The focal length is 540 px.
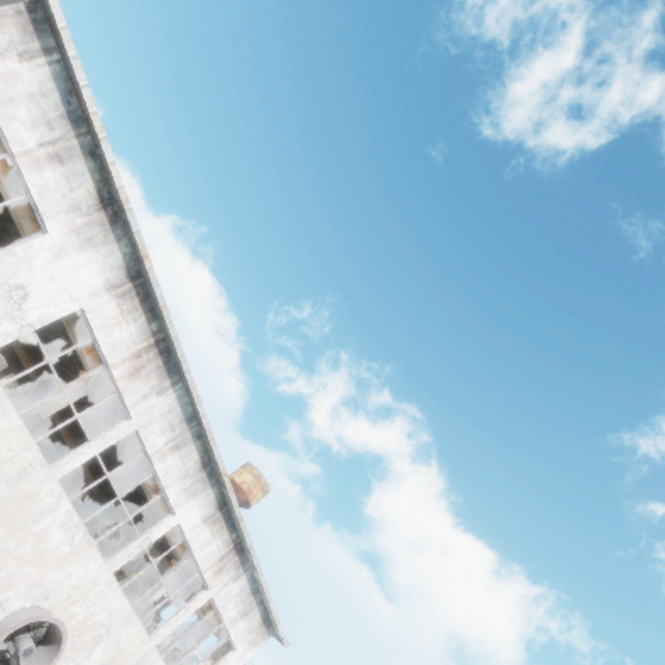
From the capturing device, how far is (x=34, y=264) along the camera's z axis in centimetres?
1235

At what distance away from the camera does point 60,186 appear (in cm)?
1245

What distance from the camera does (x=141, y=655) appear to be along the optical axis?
17.4 metres

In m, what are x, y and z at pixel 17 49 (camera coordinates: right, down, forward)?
(-6.81, -6.00, 11.29)

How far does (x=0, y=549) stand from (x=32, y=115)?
10883 millimetres

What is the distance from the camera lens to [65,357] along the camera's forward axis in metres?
26.9

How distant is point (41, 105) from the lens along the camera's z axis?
466 inches

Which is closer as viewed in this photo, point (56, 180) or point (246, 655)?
point (56, 180)

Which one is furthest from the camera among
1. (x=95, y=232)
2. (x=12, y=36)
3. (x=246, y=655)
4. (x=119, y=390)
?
(x=246, y=655)

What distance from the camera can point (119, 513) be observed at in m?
29.9

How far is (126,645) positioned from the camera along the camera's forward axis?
16.8 metres

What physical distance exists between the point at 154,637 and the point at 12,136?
16.3m

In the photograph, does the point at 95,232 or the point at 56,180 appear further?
the point at 95,232

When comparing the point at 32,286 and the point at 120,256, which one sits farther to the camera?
the point at 120,256

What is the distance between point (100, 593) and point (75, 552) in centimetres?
196

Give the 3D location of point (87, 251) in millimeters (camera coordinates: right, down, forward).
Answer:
(-6319, -2025, 13231)

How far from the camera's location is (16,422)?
1271 centimetres

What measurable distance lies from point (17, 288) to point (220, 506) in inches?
406

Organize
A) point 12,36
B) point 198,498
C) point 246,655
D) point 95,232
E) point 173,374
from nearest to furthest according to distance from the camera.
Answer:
1. point 12,36
2. point 95,232
3. point 173,374
4. point 198,498
5. point 246,655

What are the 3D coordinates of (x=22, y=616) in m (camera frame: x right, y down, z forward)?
(-8.67, 7.91, 13.53)

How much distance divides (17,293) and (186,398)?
19.7 ft

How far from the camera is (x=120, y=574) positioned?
34778 millimetres

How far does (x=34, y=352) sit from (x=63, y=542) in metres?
19.0
